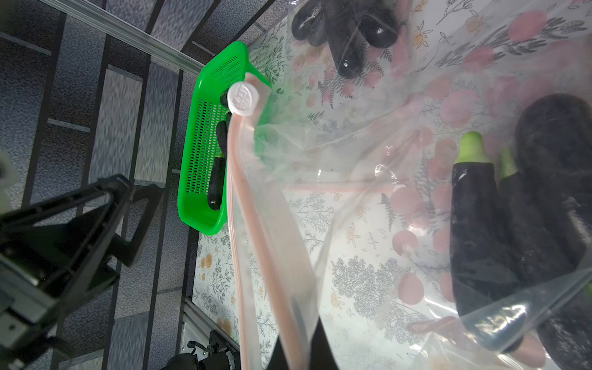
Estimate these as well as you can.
Q: Ranking the point at (379, 194) and the point at (212, 95) by distance from the camera, which comes out farther? Answer in JSON.
A: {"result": "point at (212, 95)"}
Q: What is the distance between the camera and the point at (422, 142)? Answer in millimeters. Answer in JSON.
A: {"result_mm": 255}
Q: How far off is the point at (110, 355) from whoever took this picture? Answer in millimeters. Answer in JSON.
A: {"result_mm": 552}
